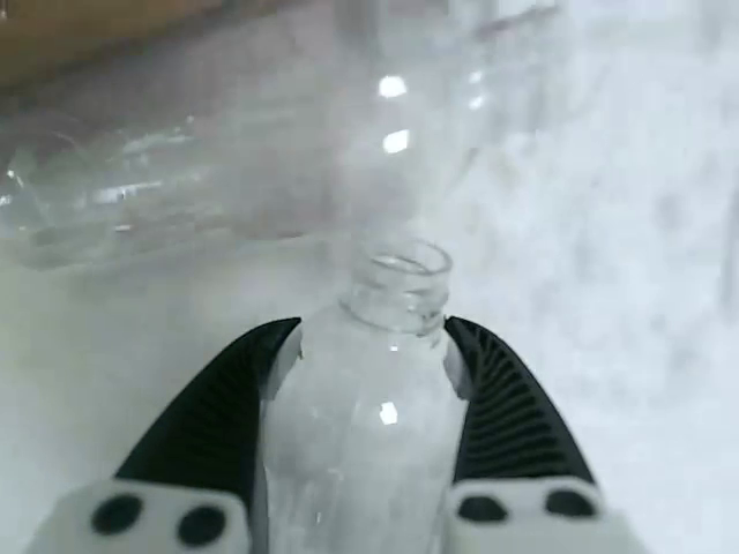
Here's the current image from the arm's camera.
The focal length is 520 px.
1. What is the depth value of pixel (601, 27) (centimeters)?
12.7 cm.
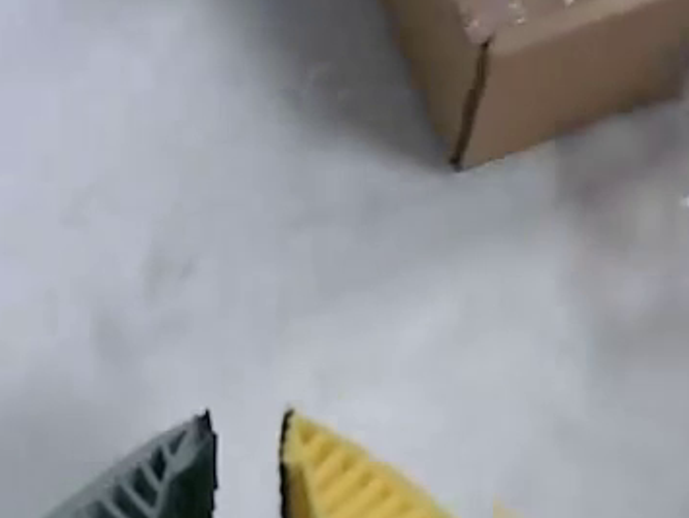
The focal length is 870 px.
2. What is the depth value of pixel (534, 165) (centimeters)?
20.3 cm.
